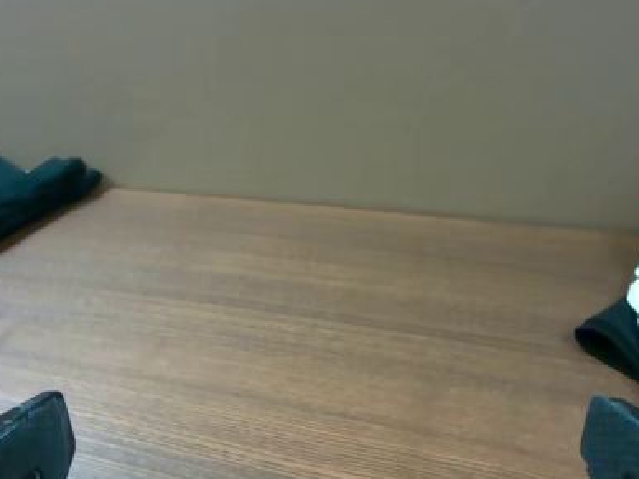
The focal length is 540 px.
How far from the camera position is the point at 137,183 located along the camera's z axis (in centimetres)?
71.8

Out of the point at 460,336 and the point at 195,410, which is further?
the point at 460,336

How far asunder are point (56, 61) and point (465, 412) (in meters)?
0.616

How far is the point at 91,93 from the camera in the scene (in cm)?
66.7

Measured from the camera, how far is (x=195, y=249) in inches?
22.17

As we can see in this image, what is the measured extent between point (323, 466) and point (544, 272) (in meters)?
0.300

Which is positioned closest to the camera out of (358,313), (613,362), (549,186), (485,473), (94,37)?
(485,473)

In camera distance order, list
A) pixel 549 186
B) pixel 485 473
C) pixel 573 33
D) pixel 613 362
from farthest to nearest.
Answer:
pixel 549 186
pixel 573 33
pixel 613 362
pixel 485 473

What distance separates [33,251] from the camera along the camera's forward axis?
1.869ft

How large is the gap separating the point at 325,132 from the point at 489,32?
20.4 centimetres

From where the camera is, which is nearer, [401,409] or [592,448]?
[592,448]

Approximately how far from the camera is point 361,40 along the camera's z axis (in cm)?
54.5

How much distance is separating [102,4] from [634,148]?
59.5 centimetres

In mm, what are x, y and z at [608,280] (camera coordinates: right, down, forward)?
(268, 38, 484)

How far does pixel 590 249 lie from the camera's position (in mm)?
539

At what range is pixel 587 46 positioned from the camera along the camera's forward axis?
0.490m

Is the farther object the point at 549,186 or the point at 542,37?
the point at 549,186

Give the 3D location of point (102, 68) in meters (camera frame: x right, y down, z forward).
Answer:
(-0.260, -0.206, 0.645)

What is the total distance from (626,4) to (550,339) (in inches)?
12.25

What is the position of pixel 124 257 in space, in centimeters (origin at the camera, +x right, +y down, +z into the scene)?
(-19.7, 1.8, 54.9)

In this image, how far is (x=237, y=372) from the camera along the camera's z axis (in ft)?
1.278

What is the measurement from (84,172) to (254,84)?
0.270 metres

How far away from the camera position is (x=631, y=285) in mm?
476
